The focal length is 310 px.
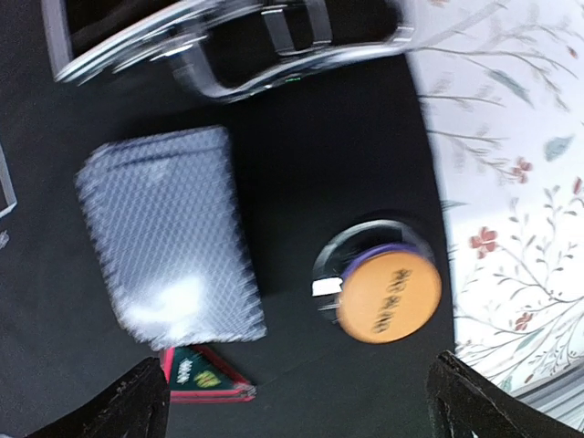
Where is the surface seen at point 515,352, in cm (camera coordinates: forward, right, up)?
(17.0, 15.9, -9.7)

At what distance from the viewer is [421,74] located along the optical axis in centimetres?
12.9

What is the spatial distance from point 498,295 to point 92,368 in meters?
0.280

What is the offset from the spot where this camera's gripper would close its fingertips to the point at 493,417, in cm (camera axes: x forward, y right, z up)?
(-3.9, 4.8, 0.3)

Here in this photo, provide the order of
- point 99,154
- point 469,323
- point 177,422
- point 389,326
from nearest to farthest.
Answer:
1. point 99,154
2. point 389,326
3. point 469,323
4. point 177,422

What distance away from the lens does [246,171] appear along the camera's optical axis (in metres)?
0.140

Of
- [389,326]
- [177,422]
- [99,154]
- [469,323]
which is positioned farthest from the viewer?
[177,422]

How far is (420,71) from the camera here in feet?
0.422

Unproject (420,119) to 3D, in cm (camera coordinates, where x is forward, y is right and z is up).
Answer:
(13.4, 6.0, 4.6)

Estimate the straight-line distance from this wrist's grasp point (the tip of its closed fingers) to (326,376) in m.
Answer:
0.090

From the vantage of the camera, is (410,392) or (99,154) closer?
(99,154)

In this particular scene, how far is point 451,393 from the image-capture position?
0.076 meters

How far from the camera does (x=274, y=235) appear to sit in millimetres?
148

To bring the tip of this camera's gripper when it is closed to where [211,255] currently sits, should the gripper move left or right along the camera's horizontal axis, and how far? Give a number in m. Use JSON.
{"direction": "left", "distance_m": 0.035}

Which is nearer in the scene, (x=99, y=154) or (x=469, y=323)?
(x=99, y=154)

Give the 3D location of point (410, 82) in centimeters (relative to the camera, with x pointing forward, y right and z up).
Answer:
(13.0, 5.5, 6.3)

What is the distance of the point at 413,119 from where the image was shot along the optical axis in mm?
134

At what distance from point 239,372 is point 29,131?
19.6 centimetres

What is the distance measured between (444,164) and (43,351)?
1.009 ft

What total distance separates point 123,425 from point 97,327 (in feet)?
0.430

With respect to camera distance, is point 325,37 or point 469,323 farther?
point 469,323

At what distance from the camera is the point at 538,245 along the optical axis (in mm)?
150

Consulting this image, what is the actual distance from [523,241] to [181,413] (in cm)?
25.3

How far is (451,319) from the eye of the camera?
16.1 centimetres

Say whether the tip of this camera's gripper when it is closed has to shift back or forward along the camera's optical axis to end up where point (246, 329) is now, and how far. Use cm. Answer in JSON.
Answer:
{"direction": "forward", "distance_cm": 3.9}

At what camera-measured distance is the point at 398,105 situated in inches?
5.22

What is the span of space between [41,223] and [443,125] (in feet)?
0.769
